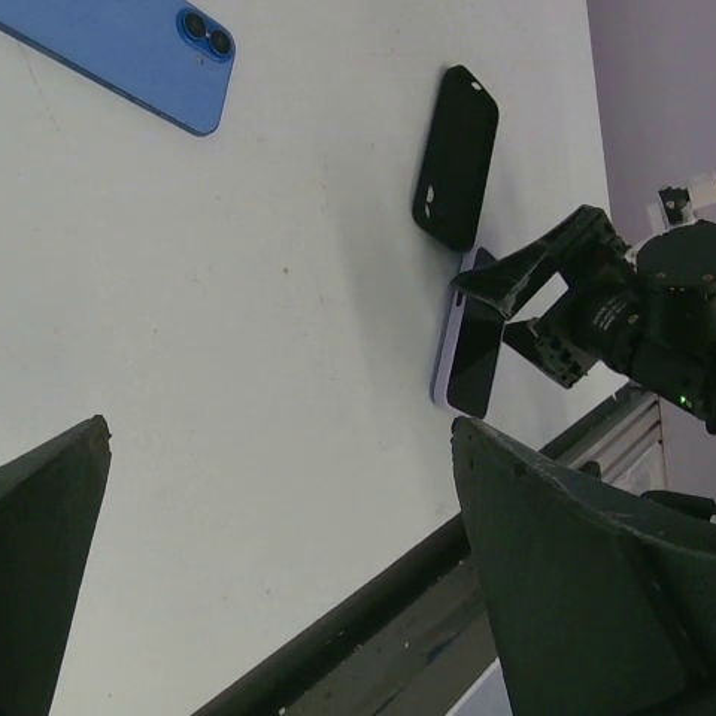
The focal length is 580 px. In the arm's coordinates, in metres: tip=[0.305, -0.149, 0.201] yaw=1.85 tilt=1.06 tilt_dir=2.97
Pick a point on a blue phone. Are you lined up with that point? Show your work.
Blue phone: pixel (158, 52)
Going straight down, the gripper lands at: (57, 405)
Error right in the picture ~ 0.052 m
Error up in the picture ~ 0.198 m
Picture right, in the arm's axes = (cos(yaw), sin(yaw)) = (cos(1.85), sin(1.85)) = (-0.276, 0.961)
Picture up, in the arm's axes = (-sin(yaw), cos(yaw)) = (-0.961, -0.276)
Move = error right * picture right + error up * picture up = 0.052 * (-0.276, 0.961) + 0.198 * (-0.961, -0.276) = (-0.205, -0.005) m
New position = tip + move = (0.305, -0.149) + (-0.205, -0.005) = (0.100, -0.154) m
Length of the move = sqrt((-0.205)**2 + (-0.005)**2) = 0.205 m
Lined up (within 0.02 m)? 0.205 >= 0.02, so no
